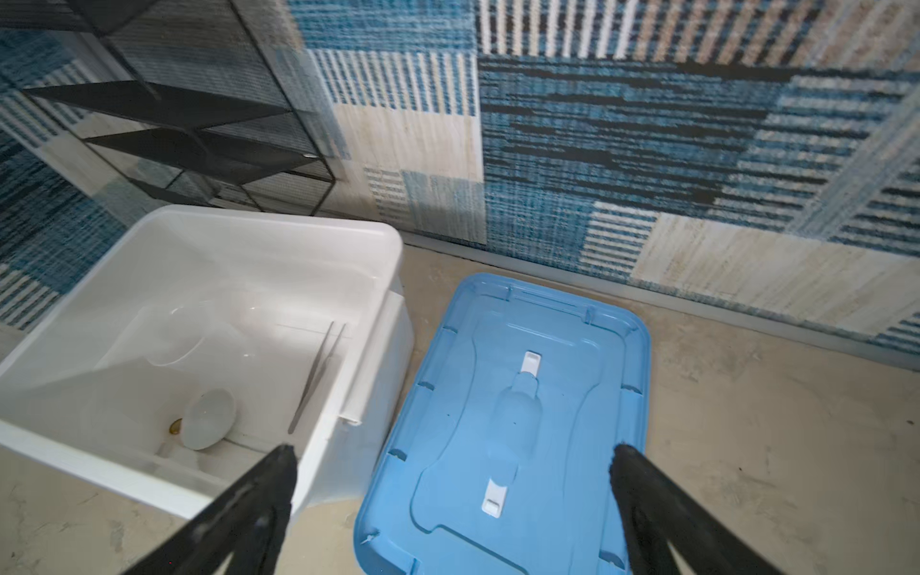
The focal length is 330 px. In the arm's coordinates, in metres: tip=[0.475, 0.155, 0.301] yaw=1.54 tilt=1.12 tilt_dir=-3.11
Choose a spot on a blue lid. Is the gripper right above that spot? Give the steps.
Blue lid: at (490, 496)
Where the gripper would land: (489, 522)
Gap right in the picture ≈ 0.002 m
Gap up in the picture ≈ 0.020 m
Picture right, in the arm's axes = (cos(yaw), sin(yaw)) = (cos(1.54), sin(1.54)) = (0.031, 1.000)
Picture up, in the arm's axes = (-sin(yaw), cos(yaw)) = (-1.000, 0.031)
Move = gap right × picture right + gap up × picture up = 0.002 × (0.031, 1.000) + 0.020 × (-1.000, 0.031) = (-0.020, 0.003) m
Goal = tip + move = (0.475, 0.155) + (-0.020, 0.003) = (0.455, 0.158) m
Distance to move = √((-0.020)² + 0.003²) = 0.02022 m
Lined up (within 0.02 m)? 0.02022 ≥ 0.02, so no
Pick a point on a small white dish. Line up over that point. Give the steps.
Small white dish: at (209, 418)
Where the gripper would land: (489, 522)
Gap right in the picture ≈ -0.329 m
Gap up in the picture ≈ 0.100 m
Picture right, in the arm's axes = (cos(yaw), sin(yaw)) = (cos(1.54), sin(1.54)) = (0.031, 1.000)
Picture up, in the arm's axes = (-sin(yaw), cos(yaw)) = (-1.000, 0.031)
Move = gap right × picture right + gap up × picture up = -0.329 × (0.031, 1.000) + 0.100 × (-1.000, 0.031) = (-0.110, -0.326) m
Goal = tip + move = (0.475, 0.155) + (-0.110, -0.326) = (0.365, -0.171) m
Distance to move = √((-0.110)² + (-0.326)²) = 0.344 m
Lined up already (within 0.02 m)? 0.344 ≥ 0.02, so no
